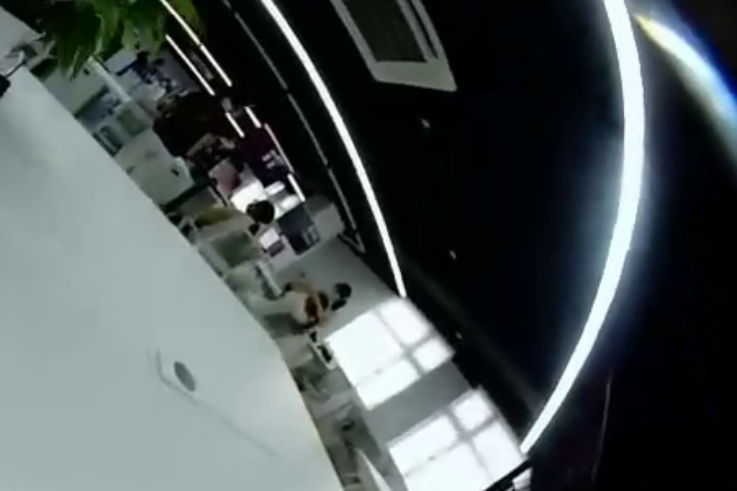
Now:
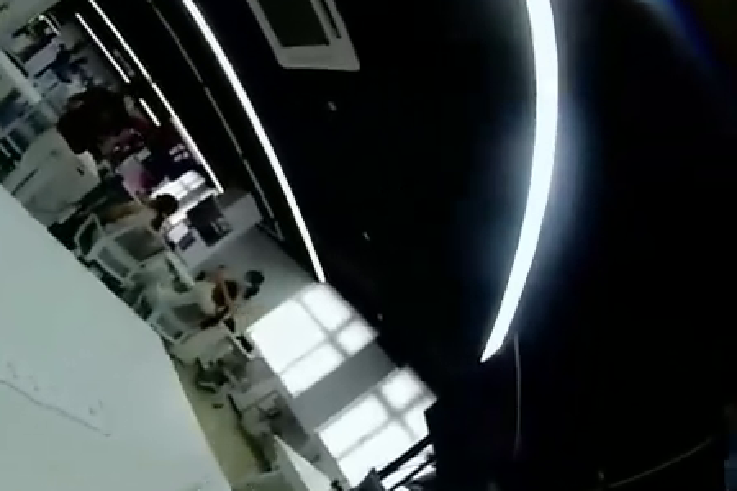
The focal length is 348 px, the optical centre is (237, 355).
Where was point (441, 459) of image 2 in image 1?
[535, 485]
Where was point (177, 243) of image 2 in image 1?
[267, 249]
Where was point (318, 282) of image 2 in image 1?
[398, 296]
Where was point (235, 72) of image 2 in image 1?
[322, 81]
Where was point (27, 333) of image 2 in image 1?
[205, 351]
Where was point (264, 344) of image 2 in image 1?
[342, 355]
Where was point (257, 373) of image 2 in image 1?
[336, 384]
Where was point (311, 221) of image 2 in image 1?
[398, 236]
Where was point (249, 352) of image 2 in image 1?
[328, 362]
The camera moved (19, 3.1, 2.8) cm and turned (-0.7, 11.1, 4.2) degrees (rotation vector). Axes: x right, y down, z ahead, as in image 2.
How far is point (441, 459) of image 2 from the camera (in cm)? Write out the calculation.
Match in image 1: (535, 485)
Lens distortion: too large to triangulate
Depth ~ 82.1 cm
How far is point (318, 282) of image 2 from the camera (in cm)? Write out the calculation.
Match in image 1: (398, 296)
Lens distortion: too large to triangulate
Depth ~ 610.8 cm
